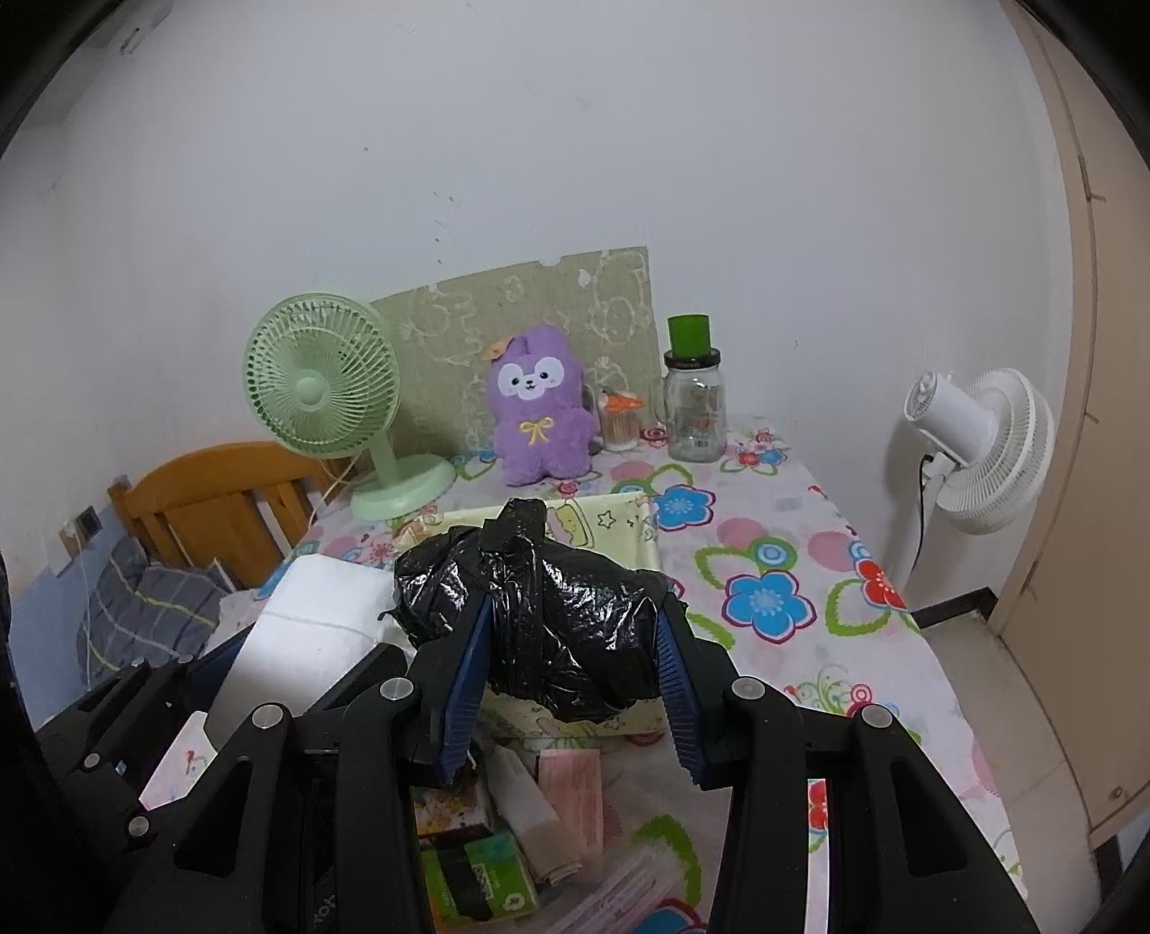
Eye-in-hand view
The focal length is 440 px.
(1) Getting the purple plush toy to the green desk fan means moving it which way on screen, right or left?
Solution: left
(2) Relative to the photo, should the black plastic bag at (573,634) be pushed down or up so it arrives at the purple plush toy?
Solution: up
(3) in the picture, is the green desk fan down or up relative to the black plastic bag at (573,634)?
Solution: up
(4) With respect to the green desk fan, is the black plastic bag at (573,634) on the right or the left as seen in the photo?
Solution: right
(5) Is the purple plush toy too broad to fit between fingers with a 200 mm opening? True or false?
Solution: false
